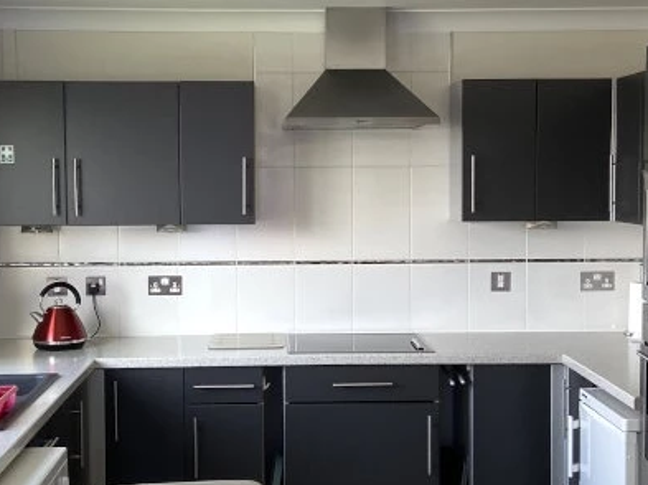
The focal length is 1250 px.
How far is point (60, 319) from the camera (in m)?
5.031
